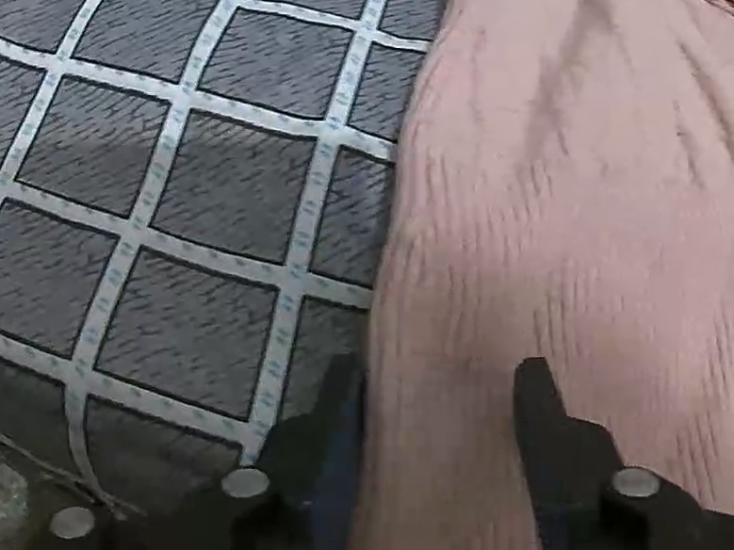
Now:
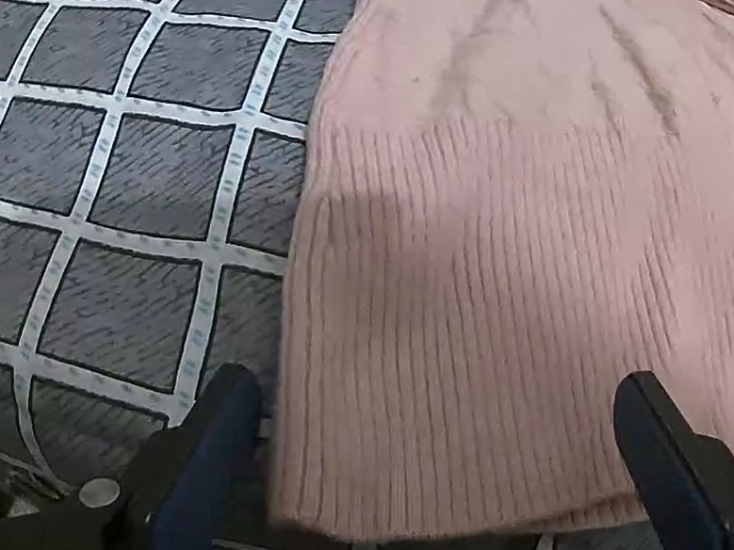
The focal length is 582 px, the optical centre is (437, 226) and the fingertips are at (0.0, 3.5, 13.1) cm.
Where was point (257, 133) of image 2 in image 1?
[342, 150]
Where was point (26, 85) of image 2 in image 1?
[79, 62]
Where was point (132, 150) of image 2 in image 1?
[200, 151]
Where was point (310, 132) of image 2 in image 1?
[400, 156]
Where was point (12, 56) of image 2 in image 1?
[63, 27]
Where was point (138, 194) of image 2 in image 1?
[206, 202]
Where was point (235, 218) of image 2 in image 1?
[317, 245]
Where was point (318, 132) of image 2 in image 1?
[410, 159]
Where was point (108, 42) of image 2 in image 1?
[175, 24]
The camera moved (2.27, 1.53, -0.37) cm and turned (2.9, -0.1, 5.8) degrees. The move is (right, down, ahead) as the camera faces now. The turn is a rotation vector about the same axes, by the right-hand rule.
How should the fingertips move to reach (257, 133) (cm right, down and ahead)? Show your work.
Same point in image 1: (342, 150)
Lens distortion: small
Corrected for the turn = (342, 150) rotated by (-2.9, 0.1, -5.8) degrees = (338, 190)
Shift in x = 338 - 257 = 81 px
Pixels from centre = 338 - 437 = -99 px
Depth = (focal length * move right - pixels from centre * move ahead) / shift = (582 * 2.27 - (-99) * (-0.37)) / 81 = (1321.14 - 36.63) / 81 = 1284.51 / 81 = 15.9 cm
Right of the camera ≈ -5.1 cm
Down from the camera ≈ -2.7 cm
Offset = (right, down, depth) - fingertips = (-5.1, -2.7, 15.9) - (0.0, 3.5, 13.1) = (-5.1, -6.2, 2.8) cm
Between the fingers? no
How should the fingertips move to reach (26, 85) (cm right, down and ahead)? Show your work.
Same point in image 1: (79, 62)
Lens distortion: too large to triangulate
Depth ≈ 14.4 cm
Right of the camera ≈ -12.8 cm
Down from the camera ≈ -4.4 cm
Offset = (right, down, depth) - fingertips = (-12.8, -4.4, 14.4) - (0.0, 3.5, 13.1) = (-12.8, -7.9, 1.3) cm
Between the fingers? no
